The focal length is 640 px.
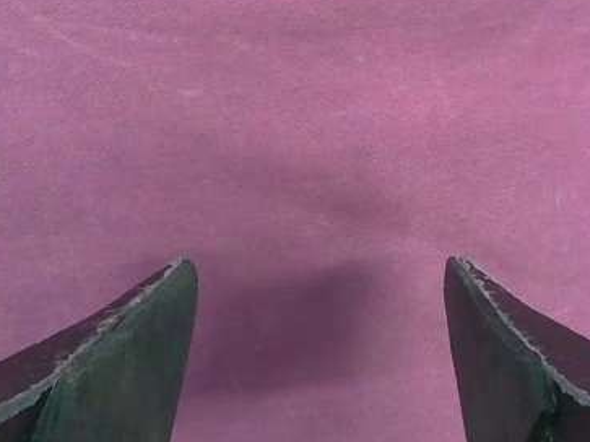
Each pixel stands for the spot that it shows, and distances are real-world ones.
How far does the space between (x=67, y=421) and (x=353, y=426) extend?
117 mm

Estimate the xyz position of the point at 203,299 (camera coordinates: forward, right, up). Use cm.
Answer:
(17.6, -2.4, -2.1)

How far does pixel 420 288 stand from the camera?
0.597 ft

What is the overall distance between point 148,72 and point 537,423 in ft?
0.411

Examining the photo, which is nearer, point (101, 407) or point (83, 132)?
point (101, 407)

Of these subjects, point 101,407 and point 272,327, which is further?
point 272,327

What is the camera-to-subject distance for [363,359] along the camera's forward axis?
0.603ft

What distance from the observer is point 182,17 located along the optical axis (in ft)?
0.530

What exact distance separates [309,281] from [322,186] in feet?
0.088

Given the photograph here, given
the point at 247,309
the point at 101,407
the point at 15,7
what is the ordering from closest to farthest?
the point at 101,407 < the point at 15,7 < the point at 247,309

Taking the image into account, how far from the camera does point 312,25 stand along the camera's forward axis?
0.165m

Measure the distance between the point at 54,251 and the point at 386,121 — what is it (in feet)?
0.305

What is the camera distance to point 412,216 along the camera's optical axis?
17.8cm

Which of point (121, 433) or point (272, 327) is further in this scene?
point (272, 327)

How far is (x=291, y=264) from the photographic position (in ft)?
0.579

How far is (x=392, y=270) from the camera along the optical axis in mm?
180

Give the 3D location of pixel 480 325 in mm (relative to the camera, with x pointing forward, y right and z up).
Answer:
(110, 33, -18)

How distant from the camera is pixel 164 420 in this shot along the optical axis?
0.128 meters

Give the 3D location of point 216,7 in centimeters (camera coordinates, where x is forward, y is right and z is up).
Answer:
(16.2, -2.0, 5.5)

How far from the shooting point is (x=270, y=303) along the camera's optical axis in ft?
0.583

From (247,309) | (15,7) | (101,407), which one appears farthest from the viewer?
(247,309)

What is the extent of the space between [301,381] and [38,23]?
0.117 meters
